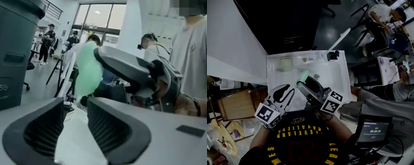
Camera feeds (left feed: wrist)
the depth at the spot at pixel 167,8? Reply in plain English. In camera coordinates, the spot at pixel 167,8 has a depth of 84.4 inches.
Kindly provide the distance between the soap at 87,67 and the spot at pixel 120,70. Reply in plain English. The actual distance between the soap at 87,67 and the spot at pixel 120,70 is close to 1.6 inches.
Which of the spot at pixel 70,136 and the soap at 87,67 is the camera farther from? Reply in plain English. Of the spot at pixel 70,136 and the soap at 87,67, the one farther from the camera is the spot at pixel 70,136.
depth check: the spot at pixel 110,134 vs the spot at pixel 120,70, which is farther
Reply in plain English. Between the spot at pixel 110,134 and the spot at pixel 120,70, the object deeper in the scene is the spot at pixel 120,70.
Checking: how far is the spot at pixel 145,19 from my camera right now? Reply in plain English. The camera sees the spot at pixel 145,19 at a depth of 105.8 inches.
The spot at pixel 110,134 from the spot at pixel 70,136, distance? Reply in plain English. The real-world distance between the spot at pixel 110,134 and the spot at pixel 70,136 is approximately 17.6 inches.
need distance the spot at pixel 145,19 to the spot at pixel 135,53
Reply in plain English. As the crow flies, the spot at pixel 145,19 to the spot at pixel 135,53 is 75.1 inches.
